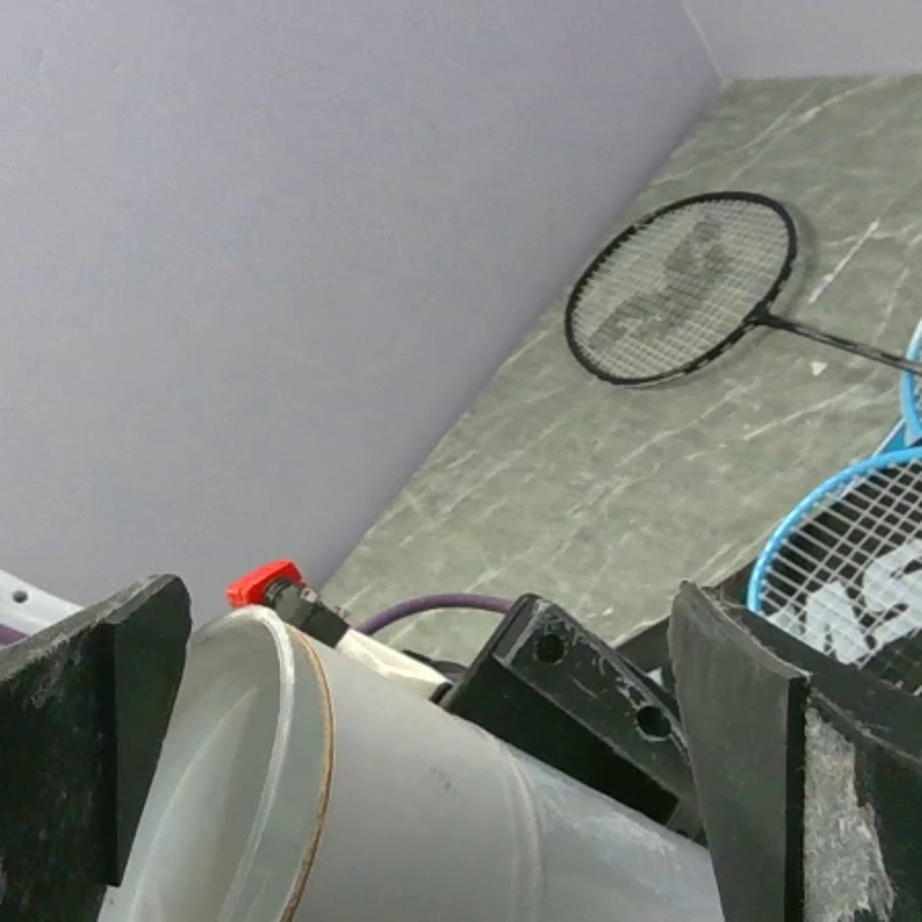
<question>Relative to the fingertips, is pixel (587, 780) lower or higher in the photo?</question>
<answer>lower</answer>
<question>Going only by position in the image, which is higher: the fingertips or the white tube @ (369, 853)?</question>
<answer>the fingertips</answer>
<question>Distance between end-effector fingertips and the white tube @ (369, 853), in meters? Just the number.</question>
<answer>0.044</answer>
